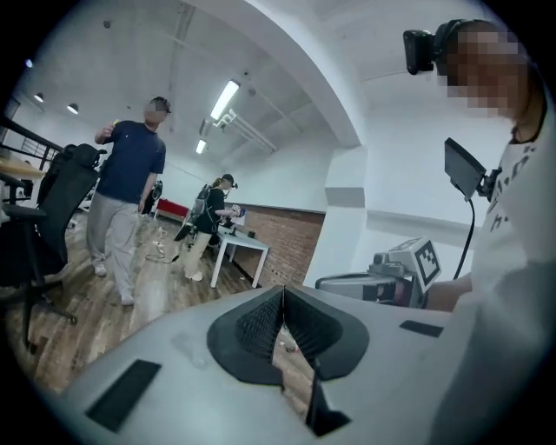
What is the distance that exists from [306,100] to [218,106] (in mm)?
1640

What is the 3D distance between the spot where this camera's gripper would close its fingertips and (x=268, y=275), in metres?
2.05

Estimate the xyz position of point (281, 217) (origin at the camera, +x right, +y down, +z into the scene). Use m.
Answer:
(0.014, -0.077, 2.193)

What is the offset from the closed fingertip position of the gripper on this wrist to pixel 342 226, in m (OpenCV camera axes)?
(0.609, -0.012, 1.140)

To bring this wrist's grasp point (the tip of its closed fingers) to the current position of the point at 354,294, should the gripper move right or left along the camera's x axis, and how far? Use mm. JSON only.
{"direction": "right", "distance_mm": 85}

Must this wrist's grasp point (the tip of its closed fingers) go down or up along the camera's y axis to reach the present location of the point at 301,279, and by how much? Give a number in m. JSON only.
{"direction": "down", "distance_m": 0.681}

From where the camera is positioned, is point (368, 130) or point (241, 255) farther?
point (241, 255)

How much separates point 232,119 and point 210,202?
5.898ft

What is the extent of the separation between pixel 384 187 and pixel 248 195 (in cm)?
269.7

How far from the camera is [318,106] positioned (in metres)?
0.92

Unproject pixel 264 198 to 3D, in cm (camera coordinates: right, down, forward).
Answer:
(-32.1, -46.1, 251.6)

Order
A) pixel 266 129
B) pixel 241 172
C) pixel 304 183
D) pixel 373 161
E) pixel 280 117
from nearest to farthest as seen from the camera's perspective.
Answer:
pixel 373 161
pixel 304 183
pixel 280 117
pixel 266 129
pixel 241 172

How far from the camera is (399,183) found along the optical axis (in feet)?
3.18

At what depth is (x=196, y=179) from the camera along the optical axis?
4838 mm

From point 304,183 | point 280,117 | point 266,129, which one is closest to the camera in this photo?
point 304,183

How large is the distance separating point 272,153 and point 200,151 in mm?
3081

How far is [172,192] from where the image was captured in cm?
427.5

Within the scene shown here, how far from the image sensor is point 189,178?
15.259 feet

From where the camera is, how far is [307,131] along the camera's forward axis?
2280 mm

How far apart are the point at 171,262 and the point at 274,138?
10.946ft

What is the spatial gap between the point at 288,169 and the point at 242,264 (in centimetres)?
205.5

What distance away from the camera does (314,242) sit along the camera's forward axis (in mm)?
1644

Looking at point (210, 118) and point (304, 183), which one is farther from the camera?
point (210, 118)

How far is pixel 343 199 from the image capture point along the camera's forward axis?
4.144 feet

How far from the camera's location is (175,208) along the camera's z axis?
4222 millimetres

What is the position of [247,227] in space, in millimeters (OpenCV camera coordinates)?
(-755, 111, 2873)

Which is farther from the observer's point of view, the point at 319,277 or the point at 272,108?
the point at 272,108
